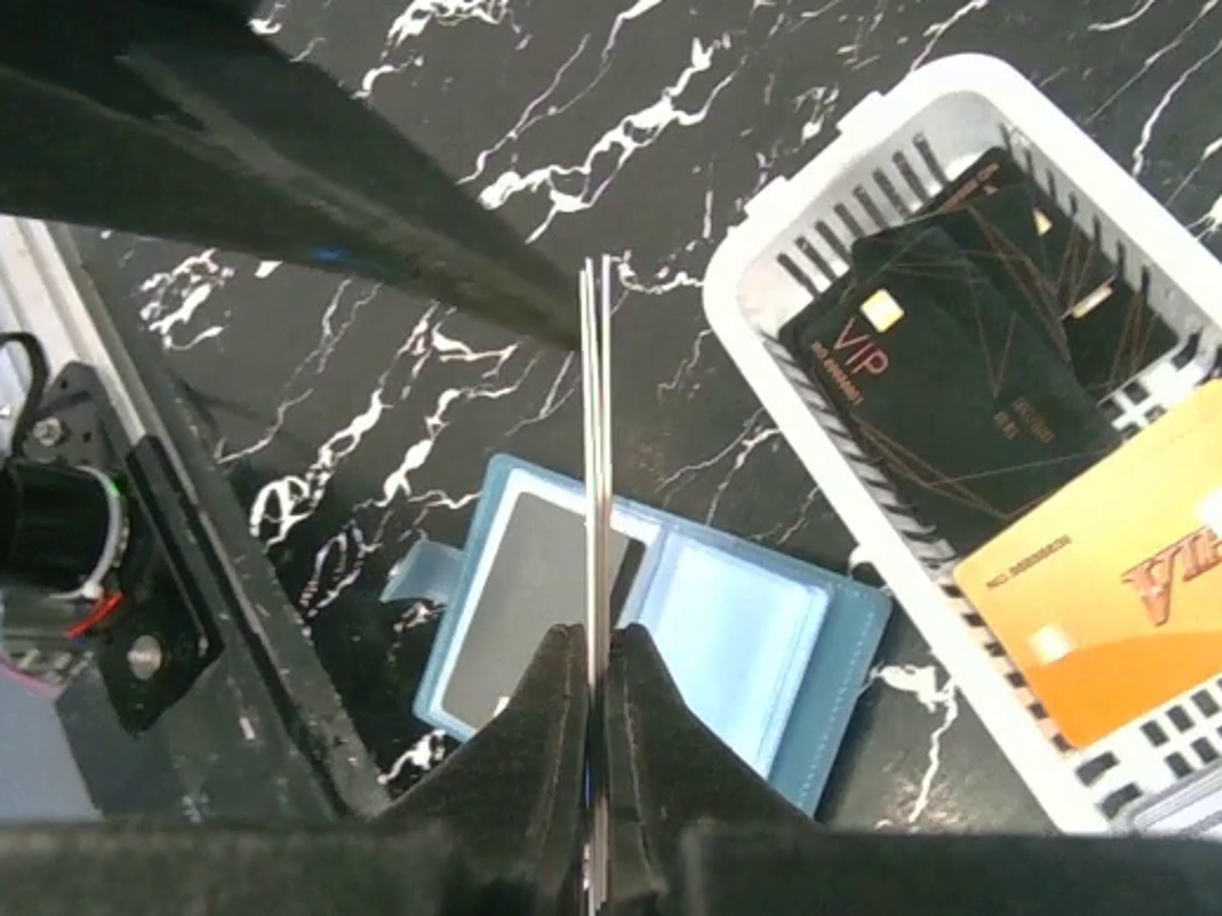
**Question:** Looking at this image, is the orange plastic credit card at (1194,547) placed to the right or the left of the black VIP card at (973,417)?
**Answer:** Right

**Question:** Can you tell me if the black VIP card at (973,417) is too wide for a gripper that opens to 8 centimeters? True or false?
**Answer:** False

